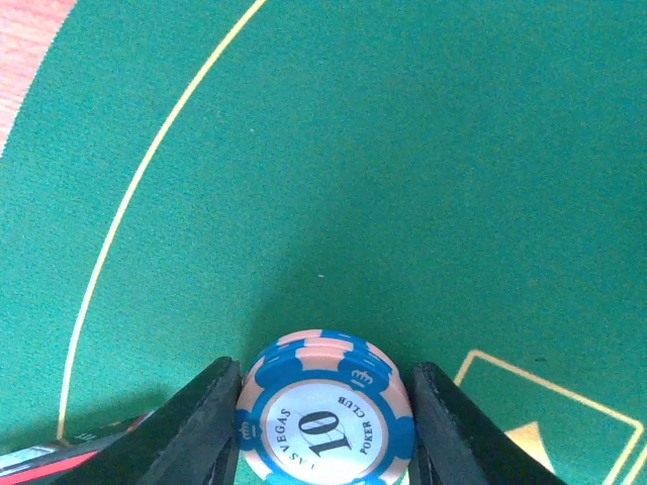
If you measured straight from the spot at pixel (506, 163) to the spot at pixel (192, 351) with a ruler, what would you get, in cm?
Approximately 9.0cm.
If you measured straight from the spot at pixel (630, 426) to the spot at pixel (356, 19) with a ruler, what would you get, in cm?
Approximately 11.3cm.
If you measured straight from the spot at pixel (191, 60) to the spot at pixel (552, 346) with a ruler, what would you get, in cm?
Approximately 11.0cm.
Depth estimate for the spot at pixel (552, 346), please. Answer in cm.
Approximately 9.1cm.
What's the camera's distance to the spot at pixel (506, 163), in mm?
Approximately 88mm.
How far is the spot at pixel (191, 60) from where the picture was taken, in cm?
Approximately 9.6cm.
